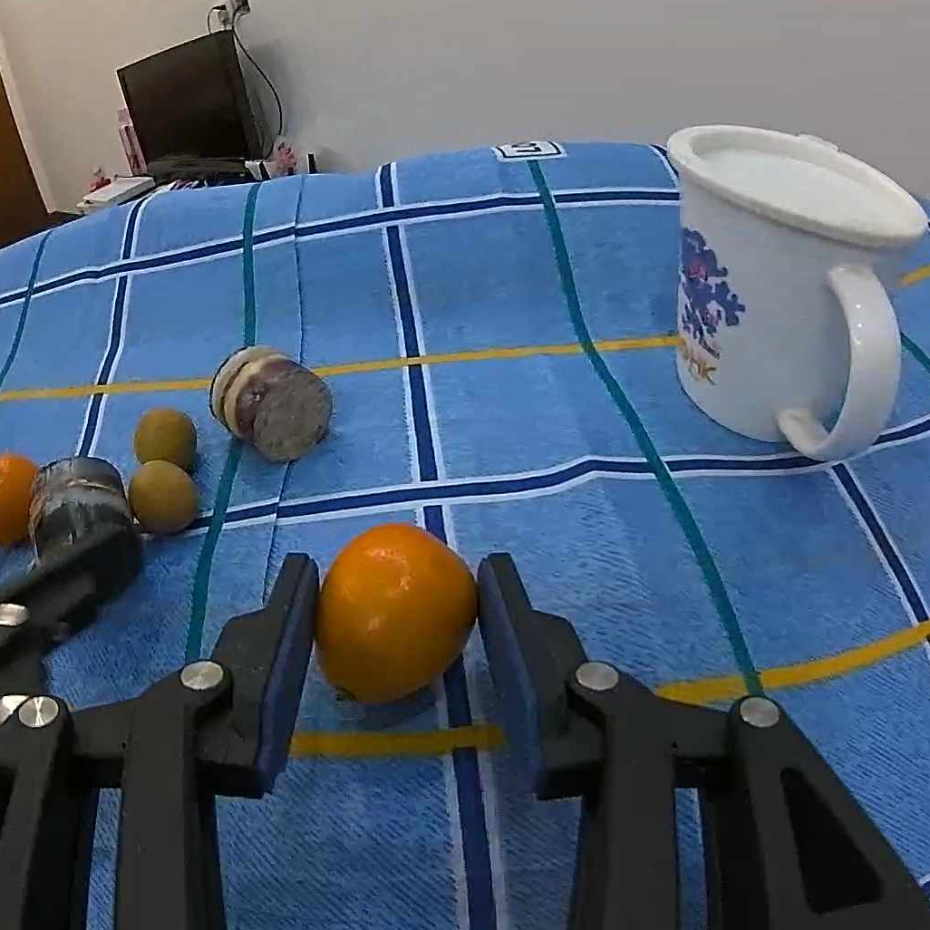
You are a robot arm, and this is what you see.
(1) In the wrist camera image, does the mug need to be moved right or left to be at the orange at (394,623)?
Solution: Left
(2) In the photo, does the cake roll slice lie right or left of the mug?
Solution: Left
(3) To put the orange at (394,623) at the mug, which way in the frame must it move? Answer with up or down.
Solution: Up
